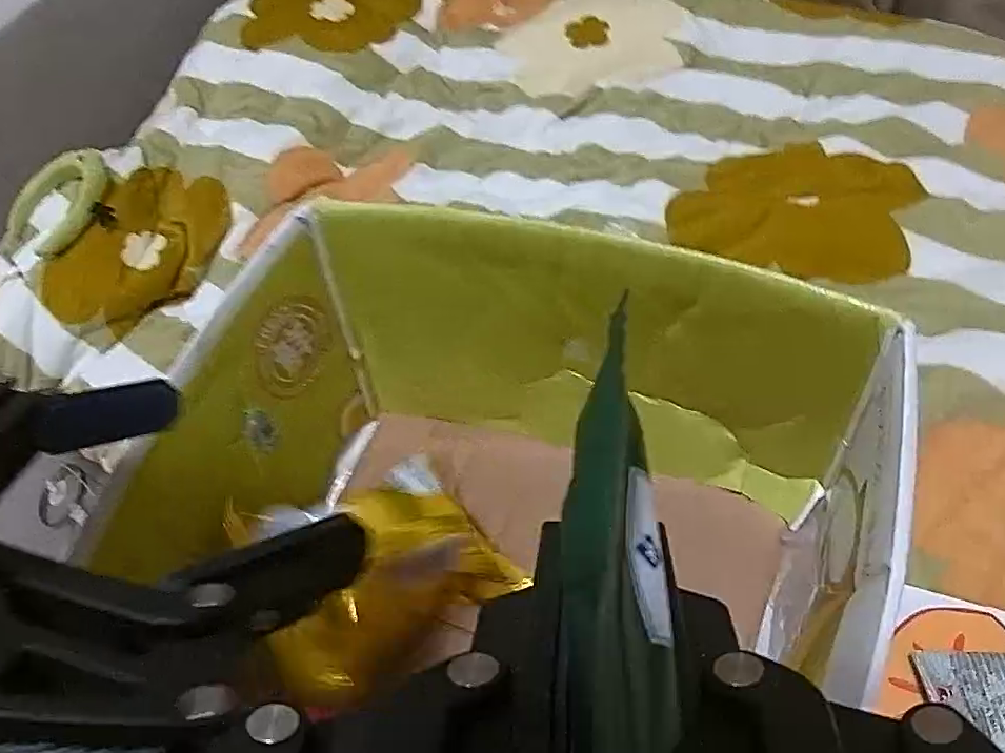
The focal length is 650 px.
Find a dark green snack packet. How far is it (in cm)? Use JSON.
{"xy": [616, 610], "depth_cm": 8.3}
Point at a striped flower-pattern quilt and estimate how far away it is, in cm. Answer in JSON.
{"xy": [910, 168], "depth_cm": 61.8}
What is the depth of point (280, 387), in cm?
24.8
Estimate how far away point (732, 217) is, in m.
0.607
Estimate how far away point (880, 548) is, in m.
0.157
